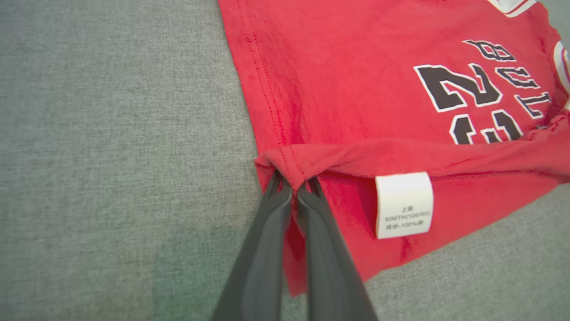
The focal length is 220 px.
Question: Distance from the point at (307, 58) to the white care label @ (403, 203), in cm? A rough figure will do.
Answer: 11 centimetres

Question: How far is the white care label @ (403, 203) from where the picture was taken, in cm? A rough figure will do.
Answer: 10 centimetres

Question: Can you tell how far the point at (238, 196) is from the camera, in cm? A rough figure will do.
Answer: 11 centimetres

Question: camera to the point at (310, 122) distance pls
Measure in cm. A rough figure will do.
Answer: 13 centimetres

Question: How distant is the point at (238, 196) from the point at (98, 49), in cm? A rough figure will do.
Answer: 12 centimetres

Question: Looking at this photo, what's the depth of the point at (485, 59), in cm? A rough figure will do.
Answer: 20 centimetres

